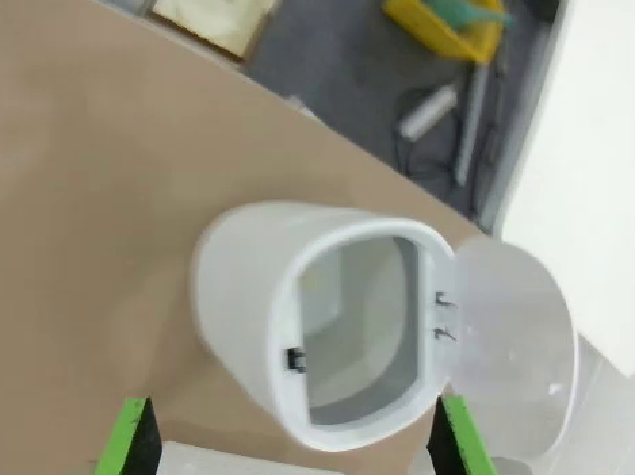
Input: What's the range from the camera to the spot at pixel <205, 437>? Reply in plain English.
Output: It's 0.37 meters away.
Input: Judging by depth only, is the spot at pixel <373, 127> nearer to the viewer than the spot at pixel <331, 219>?
Output: No.
Input: Q: distance between the spot at pixel <321, 115> and the spot at pixel <345, 129>? Reply in plain English.
Output: They're about 0.09 meters apart.
Input: So which is further, the spot at pixel <624, 104> or the spot at pixel <286, 30>? Reply in plain English.
Output: Farther: the spot at pixel <286, 30>
Input: What is the true 3D distance from the spot at pixel <624, 104> to the spot at pixel <286, 30>? Reply in plain English.
Output: 0.93 meters
Input: Need depth of the spot at pixel <345, 129> from the camera. Reply in plain English.
Output: About 1.43 meters from the camera.
